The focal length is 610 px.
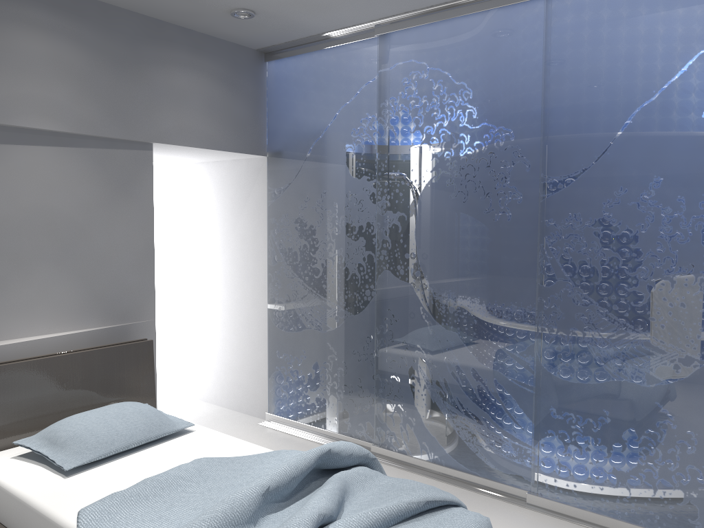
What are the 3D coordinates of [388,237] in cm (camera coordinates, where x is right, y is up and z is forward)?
(23, 17, 381)

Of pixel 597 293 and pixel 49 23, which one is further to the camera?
pixel 49 23

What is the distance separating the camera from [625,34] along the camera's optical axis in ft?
9.40

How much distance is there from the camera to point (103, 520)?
2133 mm

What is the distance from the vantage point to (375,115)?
3.85 meters

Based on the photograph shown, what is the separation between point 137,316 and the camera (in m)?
3.74

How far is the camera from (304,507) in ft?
6.71

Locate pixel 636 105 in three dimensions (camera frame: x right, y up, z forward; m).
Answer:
(1.33, 0.74, 2.85)

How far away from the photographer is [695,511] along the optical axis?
2780mm

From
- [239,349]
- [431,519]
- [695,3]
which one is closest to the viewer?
[431,519]

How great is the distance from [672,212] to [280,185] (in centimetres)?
259

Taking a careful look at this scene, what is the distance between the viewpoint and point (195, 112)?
398 cm

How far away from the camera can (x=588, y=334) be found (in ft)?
9.98

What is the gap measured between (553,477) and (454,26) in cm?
252

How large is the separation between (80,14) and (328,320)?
2.36 metres

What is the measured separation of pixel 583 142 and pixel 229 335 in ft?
10.1

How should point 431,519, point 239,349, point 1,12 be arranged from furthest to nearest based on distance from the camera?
point 239,349, point 1,12, point 431,519

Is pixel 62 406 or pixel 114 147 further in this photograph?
pixel 114 147

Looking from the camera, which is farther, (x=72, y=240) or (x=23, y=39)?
(x=72, y=240)

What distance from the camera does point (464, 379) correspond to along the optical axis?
3.52 m

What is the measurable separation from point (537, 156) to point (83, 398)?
2.72 meters

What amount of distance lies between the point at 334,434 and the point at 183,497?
1.94 metres

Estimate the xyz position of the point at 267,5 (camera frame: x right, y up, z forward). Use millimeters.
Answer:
(-479, 1472, 3467)
